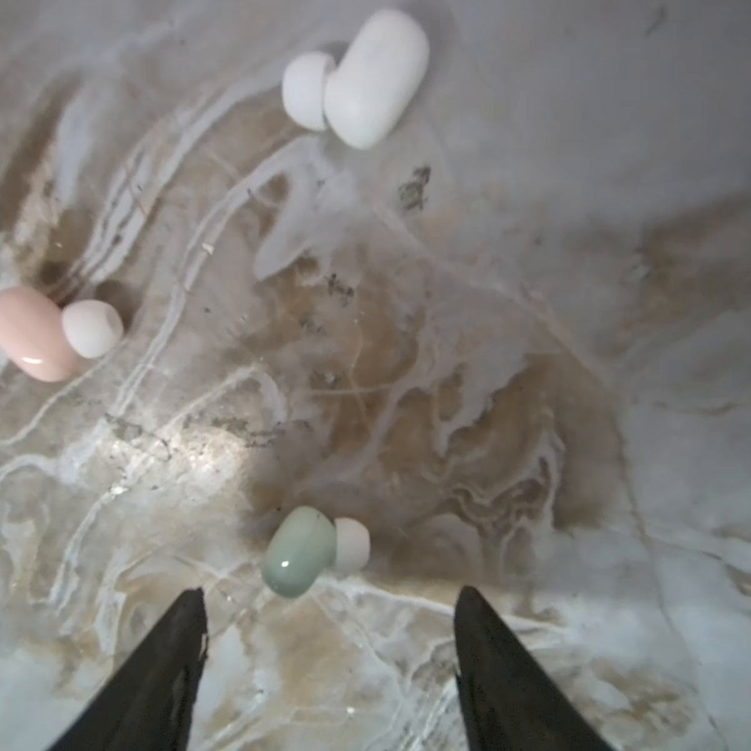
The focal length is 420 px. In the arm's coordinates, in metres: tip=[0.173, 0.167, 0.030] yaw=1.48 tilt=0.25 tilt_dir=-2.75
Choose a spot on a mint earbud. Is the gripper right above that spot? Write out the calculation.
Mint earbud: at (298, 552)
Going straight down, the gripper lands at: (332, 570)
Offset right in the image ≈ -0.008 m
Offset up in the image ≈ 0.008 m
Image right, in the arm's axes = (cos(yaw), sin(yaw)) = (cos(1.48), sin(1.48)) = (0.091, 0.996)
Image up, in the arm's axes = (-sin(yaw), cos(yaw)) = (-0.996, 0.091)
Move = offset right × image right + offset up × image up = -0.008 × (0.091, 0.996) + 0.008 × (-0.996, 0.091) = (-0.009, -0.007) m
Goal = tip + move = (0.173, 0.167) + (-0.009, -0.007) = (0.164, 0.160) m
Length of the move = √((-0.009)² + (-0.007)²) = 0.011 m
Lined up (within 0.02 m)? 0.011 < 0.02, so yes
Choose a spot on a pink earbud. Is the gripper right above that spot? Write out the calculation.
Pink earbud: at (32, 332)
Going straight down, the gripper lands at: (332, 570)
Offset right in the image ≈ -0.064 m
Offset up in the image ≈ 0.057 m
Image right, in the arm's axes = (cos(yaw), sin(yaw)) = (cos(1.48), sin(1.48)) = (0.091, 0.996)
Image up, in the arm's axes = (-sin(yaw), cos(yaw)) = (-0.996, 0.091)
Move = offset right × image right + offset up × image up = -0.064 × (0.091, 0.996) + 0.057 × (-0.996, 0.091) = (-0.063, -0.059) m
Goal = tip + move = (0.173, 0.167) + (-0.063, -0.059) = (0.110, 0.108) m
Length of the move = √((-0.063)² + (-0.059)²) = 0.086 m
Lined up (within 0.02 m)? 0.086 ≥ 0.02, so no
